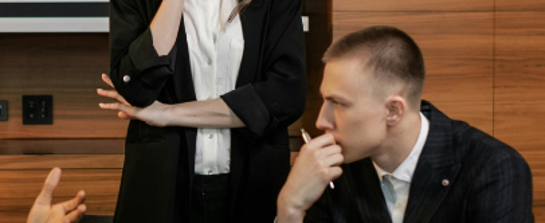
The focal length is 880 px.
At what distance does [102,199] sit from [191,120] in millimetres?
1158

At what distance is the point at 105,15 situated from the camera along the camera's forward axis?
10.4ft

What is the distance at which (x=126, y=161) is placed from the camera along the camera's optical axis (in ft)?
6.73

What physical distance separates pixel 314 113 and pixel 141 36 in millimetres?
1537

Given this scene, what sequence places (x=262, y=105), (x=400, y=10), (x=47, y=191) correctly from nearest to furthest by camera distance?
(x=47, y=191)
(x=262, y=105)
(x=400, y=10)

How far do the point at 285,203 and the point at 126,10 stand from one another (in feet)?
2.53

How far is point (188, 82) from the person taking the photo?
206 centimetres

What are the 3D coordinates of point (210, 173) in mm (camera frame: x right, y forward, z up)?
(-145, 2032, -144)

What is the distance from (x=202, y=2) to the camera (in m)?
2.12

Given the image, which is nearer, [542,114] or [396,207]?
[396,207]

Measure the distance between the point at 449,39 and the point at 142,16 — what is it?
1468mm

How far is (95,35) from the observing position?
3458 millimetres

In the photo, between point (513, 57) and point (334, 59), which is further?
point (513, 57)

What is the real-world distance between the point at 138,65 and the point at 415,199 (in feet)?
2.30

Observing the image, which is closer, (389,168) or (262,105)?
(389,168)

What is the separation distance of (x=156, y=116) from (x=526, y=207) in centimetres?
82

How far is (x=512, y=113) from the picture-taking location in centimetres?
329

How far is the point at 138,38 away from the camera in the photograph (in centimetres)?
199

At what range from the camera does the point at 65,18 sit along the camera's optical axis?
3117mm

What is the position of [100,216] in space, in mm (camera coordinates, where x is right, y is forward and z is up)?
(-422, 2127, -259)

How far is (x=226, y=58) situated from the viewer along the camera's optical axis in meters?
2.10

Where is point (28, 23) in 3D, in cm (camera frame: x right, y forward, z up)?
(-87, 308, 32)

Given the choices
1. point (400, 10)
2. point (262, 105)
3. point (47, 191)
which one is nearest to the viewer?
point (47, 191)
